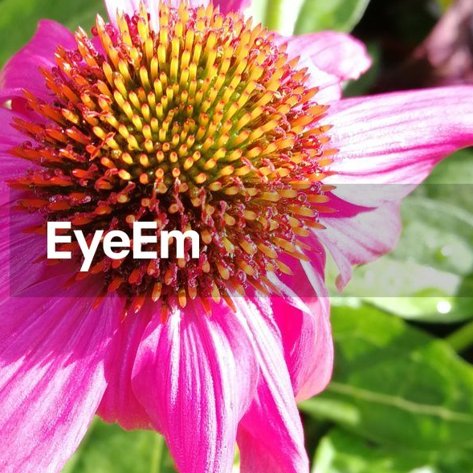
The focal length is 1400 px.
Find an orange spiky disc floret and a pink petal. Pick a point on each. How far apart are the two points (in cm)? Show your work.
Orange spiky disc floret: pixel (181, 150), depth ≈ 16.4 cm
Pink petal: pixel (202, 434), depth ≈ 15.1 cm
Difference in the image plane ≈ 3.2 cm
Depth difference = 16.4 − 15.1 = 1.3 cm
Straight-line distance = √(difference in the image plane² + depth difference²) = √(3.2² + 1.3²) = 3.5 cm
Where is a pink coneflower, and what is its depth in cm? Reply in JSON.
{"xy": [135, 321], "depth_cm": 16.4}
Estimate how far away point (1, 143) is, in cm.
17.1
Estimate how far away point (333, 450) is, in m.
0.216
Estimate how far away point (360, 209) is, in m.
0.172
